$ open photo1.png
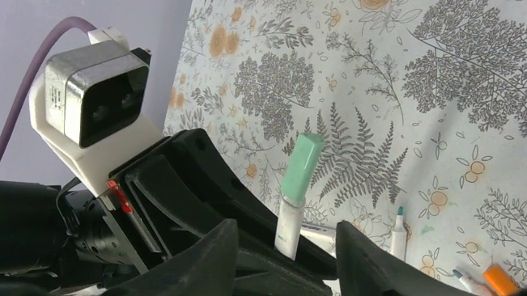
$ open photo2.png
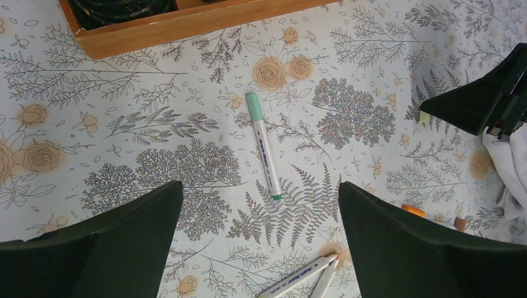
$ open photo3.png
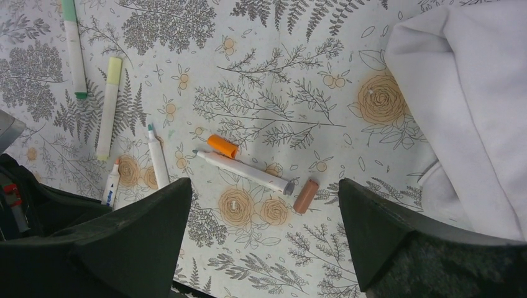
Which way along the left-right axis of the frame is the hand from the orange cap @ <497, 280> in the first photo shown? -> left
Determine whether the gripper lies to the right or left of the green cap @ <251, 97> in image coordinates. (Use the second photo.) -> right
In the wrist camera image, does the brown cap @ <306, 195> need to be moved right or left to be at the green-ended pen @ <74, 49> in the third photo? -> left
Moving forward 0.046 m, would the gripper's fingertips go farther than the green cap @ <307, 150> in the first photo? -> Yes.
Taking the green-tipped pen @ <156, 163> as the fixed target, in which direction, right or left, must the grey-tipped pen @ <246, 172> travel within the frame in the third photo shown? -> left
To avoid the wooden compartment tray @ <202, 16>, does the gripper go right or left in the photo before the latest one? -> right
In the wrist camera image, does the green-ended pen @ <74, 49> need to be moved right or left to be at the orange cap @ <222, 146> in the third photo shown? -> right
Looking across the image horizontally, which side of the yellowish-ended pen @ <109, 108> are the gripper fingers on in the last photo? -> right
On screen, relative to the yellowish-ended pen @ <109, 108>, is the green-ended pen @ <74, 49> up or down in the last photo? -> up
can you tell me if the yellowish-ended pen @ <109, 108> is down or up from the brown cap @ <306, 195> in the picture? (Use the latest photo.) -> up
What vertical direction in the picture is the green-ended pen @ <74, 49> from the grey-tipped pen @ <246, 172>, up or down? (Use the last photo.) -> up
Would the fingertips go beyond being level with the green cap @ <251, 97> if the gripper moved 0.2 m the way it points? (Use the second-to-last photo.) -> Yes.
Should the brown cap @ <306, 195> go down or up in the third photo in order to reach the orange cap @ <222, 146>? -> up
